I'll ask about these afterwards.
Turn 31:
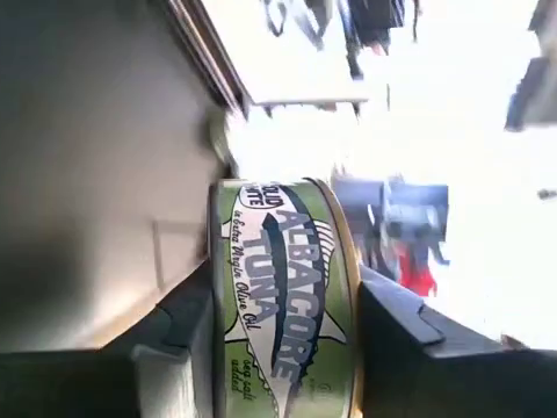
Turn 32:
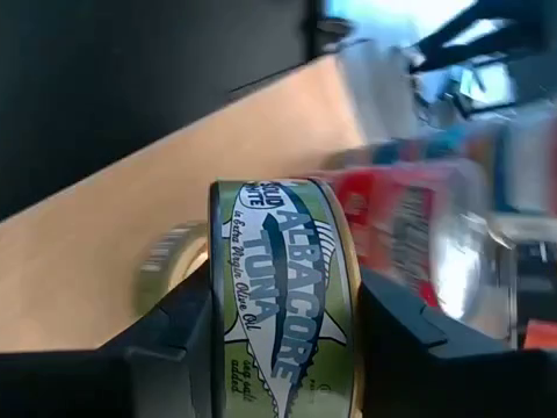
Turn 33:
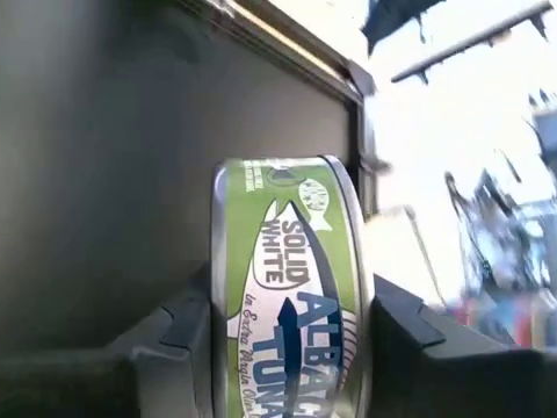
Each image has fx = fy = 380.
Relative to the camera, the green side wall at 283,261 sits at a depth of eight centimetres.
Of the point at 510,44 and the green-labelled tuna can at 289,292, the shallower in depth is the green-labelled tuna can at 289,292.
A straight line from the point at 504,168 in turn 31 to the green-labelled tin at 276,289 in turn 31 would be three hundred seventy-nine centimetres long.
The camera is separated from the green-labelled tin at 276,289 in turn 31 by eight centimetres.
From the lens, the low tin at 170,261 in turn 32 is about eighteen centimetres away.
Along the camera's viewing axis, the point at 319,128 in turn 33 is sixty centimetres out.
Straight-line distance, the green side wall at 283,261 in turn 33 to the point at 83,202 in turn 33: thirty-one centimetres.
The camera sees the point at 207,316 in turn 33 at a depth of seven centimetres.
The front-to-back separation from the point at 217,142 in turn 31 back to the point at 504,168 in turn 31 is two hundred seventy centimetres.
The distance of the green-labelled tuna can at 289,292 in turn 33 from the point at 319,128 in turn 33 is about fifty-four centimetres.
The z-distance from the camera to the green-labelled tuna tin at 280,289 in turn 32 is eight centimetres.
